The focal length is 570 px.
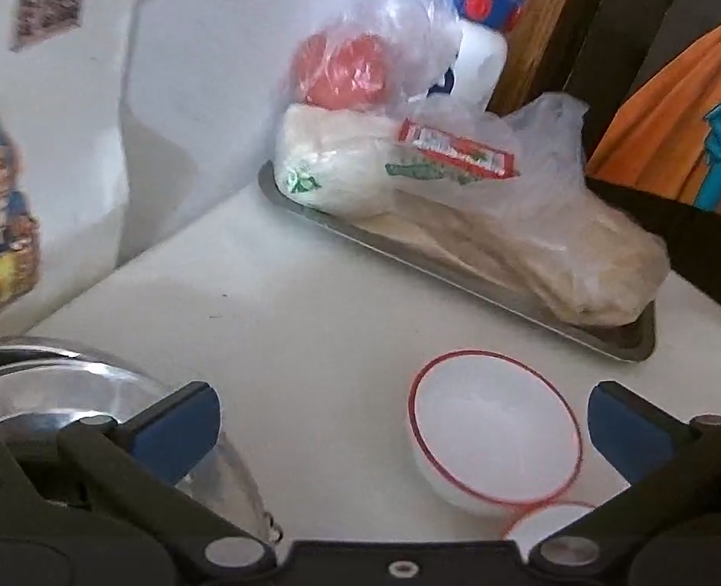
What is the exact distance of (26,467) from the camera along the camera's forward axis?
0.273ft

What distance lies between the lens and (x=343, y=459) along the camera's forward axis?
26.5 cm

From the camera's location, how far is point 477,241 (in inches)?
14.53

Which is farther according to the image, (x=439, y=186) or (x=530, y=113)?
(x=530, y=113)

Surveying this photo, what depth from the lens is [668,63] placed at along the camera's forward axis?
26.32 inches

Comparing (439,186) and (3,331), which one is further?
(439,186)

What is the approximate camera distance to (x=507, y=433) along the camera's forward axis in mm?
298

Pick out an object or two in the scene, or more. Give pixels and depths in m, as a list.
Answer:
- steel bowl [15, 396]: 0.207 m
- white table [283, 312]: 0.326 m
- metal tray [620, 338]: 0.365 m

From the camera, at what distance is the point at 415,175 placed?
1.138ft

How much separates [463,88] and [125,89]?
0.26m

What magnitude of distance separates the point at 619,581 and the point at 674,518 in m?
0.02

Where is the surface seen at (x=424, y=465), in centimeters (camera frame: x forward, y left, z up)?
(24.8, -2.8, -7.8)

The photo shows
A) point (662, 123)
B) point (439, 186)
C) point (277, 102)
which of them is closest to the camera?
point (439, 186)

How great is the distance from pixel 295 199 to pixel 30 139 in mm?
188

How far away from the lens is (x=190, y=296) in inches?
12.40

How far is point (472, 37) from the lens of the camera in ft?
1.30

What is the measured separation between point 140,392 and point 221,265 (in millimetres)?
130

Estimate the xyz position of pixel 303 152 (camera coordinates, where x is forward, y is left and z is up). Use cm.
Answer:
(35.6, 3.7, 8.9)
